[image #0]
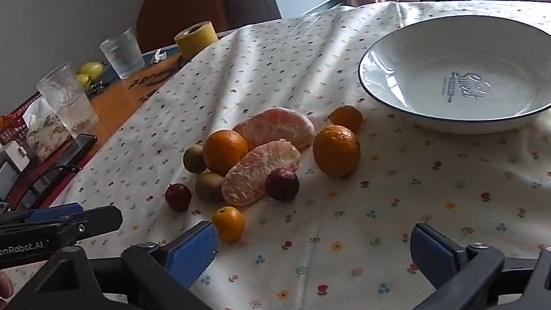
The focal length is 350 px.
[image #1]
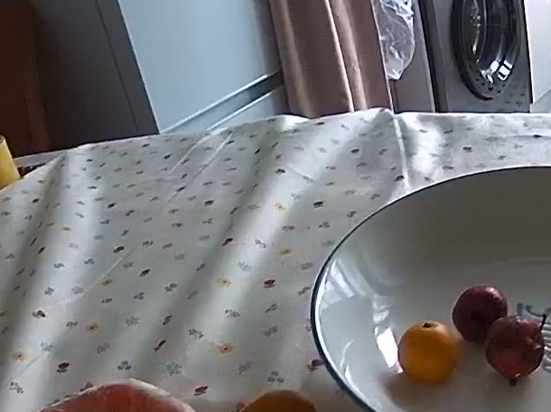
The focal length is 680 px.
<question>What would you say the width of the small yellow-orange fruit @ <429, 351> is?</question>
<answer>27 millimetres</answer>
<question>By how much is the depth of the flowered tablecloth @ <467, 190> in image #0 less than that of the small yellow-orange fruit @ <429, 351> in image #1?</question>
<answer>39 millimetres</answer>
